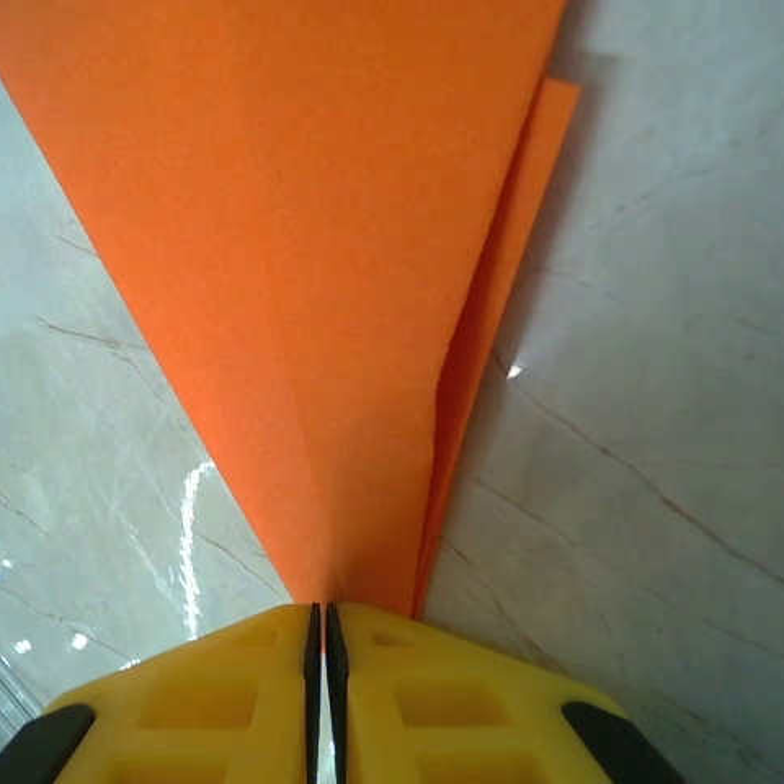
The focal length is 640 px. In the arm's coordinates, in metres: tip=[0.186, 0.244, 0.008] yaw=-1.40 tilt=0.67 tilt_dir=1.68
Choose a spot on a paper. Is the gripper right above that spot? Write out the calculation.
Paper: pixel (324, 244)
Spot straight below the gripper: (337, 625)
Error right in the image ≈ 0.002 m
Error up in the image ≈ 0.057 m
Image right, in the arm's axes = (cos(yaw), sin(yaw)) = (cos(-1.40), sin(-1.40)) = (0.170, -0.985)
Image up, in the arm's axes = (-sin(yaw), cos(yaw)) = (0.985, 0.170)
Move = error right × image right + error up × image up = 0.002 × (0.170, -0.985) + 0.057 × (0.985, 0.170) = (0.056, 0.008) m
Target = tip + move = (0.186, 0.244) + (0.056, 0.008) = (0.242, 0.252) m
Length of the move = √(0.056² + 0.008²) = 0.057 m
Lined up (within 0.02 m)? 0.057 ≥ 0.02, so no
